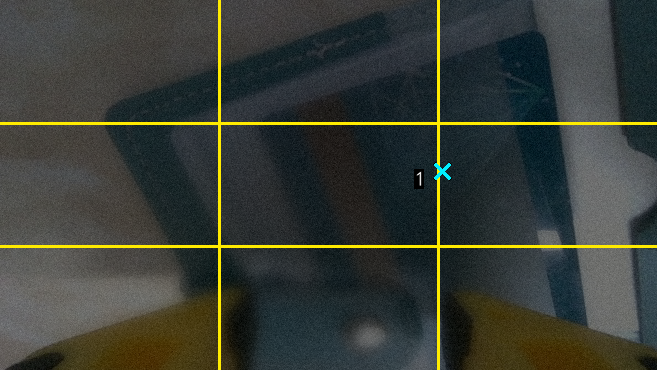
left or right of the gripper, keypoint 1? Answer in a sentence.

The answer is right.

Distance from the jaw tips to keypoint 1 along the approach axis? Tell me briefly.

Keypoint 1: 0.6 cm.

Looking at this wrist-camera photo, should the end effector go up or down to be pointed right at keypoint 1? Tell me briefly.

Up, in its own frame.

